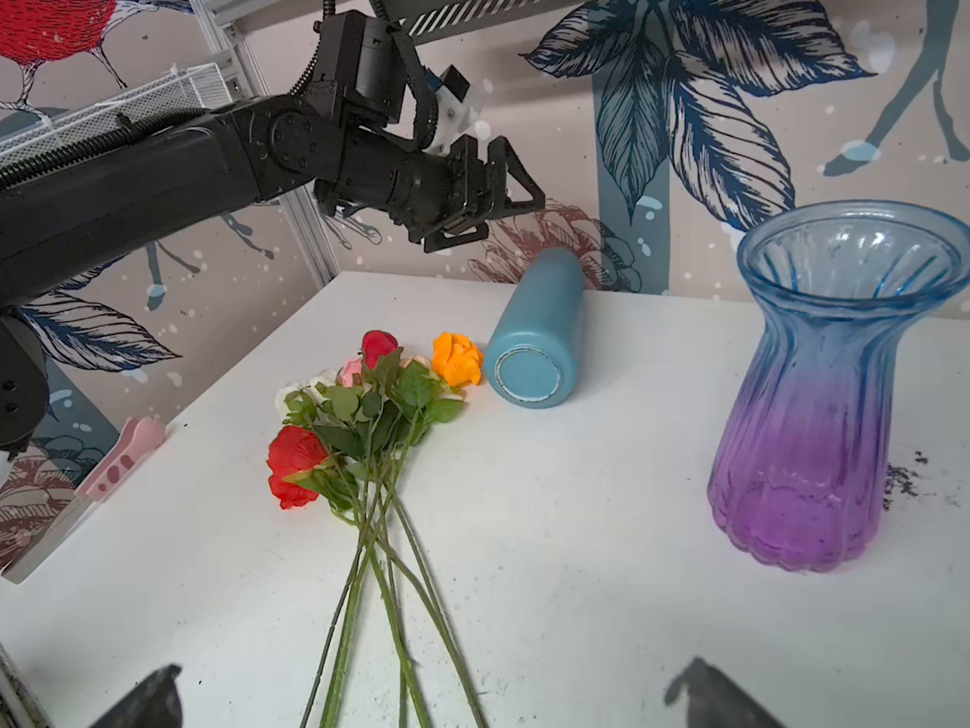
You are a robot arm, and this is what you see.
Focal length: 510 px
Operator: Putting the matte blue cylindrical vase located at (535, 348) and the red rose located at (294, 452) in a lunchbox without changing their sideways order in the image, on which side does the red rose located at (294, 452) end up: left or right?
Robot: left
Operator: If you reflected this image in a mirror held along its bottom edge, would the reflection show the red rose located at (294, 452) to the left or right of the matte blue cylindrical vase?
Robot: left
